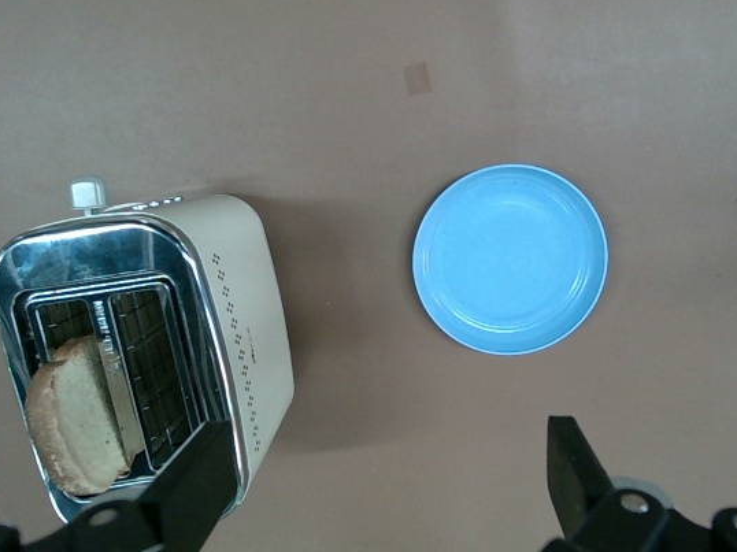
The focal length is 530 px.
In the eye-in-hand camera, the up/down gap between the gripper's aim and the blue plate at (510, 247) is 0.9 centimeters up.
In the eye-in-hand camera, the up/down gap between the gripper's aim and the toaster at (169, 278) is 0.9 centimeters up.
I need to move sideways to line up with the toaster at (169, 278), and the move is 17.1 centimeters to the left.
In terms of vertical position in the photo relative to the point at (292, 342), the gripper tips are further down.
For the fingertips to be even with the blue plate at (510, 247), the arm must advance 39.0 centimeters.
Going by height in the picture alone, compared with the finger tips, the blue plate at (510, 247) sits higher.
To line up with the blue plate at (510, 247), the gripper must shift right.
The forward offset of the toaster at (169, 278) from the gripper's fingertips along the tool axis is 20.7 centimeters.
